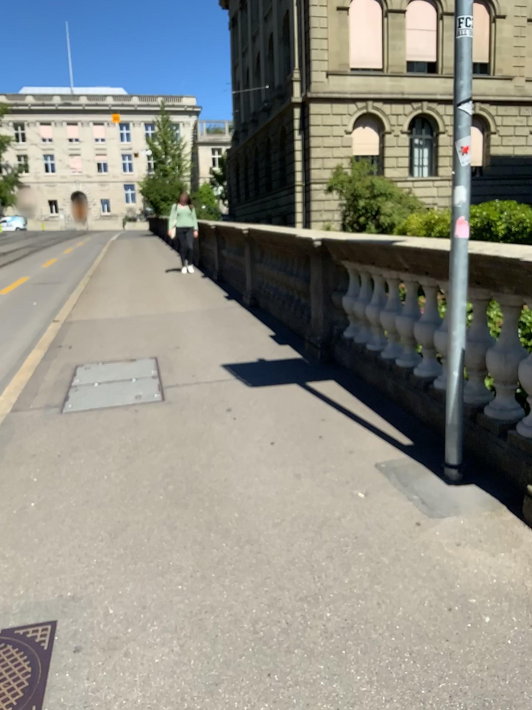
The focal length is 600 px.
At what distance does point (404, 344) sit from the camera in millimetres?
3869

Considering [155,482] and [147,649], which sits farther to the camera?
[155,482]

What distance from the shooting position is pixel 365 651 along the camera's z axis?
5.90 ft

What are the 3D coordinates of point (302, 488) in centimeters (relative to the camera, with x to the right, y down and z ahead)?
(17, 64, 285)

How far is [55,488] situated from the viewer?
2.98 meters

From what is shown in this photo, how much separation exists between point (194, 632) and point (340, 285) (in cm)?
340

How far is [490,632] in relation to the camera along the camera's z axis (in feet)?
6.09

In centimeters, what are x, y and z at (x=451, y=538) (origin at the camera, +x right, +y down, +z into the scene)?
(73, 73, 237)

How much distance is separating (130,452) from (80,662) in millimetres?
1613

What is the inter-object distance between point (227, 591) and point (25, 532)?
1020mm

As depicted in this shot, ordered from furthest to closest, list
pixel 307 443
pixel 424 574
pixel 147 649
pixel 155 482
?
pixel 307 443 > pixel 155 482 > pixel 424 574 > pixel 147 649

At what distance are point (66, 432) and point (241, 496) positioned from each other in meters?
1.47

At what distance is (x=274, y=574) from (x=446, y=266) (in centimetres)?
182

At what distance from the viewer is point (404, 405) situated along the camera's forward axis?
379 centimetres

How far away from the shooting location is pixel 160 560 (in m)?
2.32

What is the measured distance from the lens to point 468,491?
273 cm

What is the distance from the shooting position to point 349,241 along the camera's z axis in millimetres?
4340

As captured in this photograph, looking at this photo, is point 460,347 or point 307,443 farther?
point 307,443

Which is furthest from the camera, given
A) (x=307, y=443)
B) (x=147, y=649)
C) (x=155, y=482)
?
(x=307, y=443)

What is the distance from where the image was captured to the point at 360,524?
2.50 m

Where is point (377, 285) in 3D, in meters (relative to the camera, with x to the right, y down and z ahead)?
(0.78, -0.48, 4.26)

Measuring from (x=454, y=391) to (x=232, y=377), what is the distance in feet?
6.59
